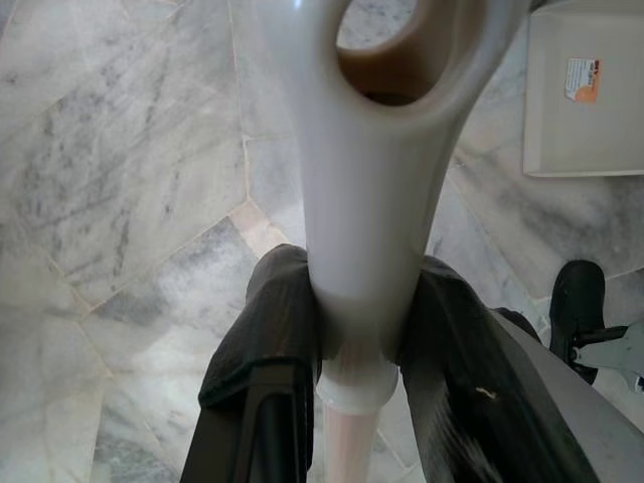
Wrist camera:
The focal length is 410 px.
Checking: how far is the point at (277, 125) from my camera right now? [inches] Estimated at 25.9 in.
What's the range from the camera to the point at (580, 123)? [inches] Depth: 24.5 in.
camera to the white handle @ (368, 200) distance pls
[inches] Maybe 2.4 in.
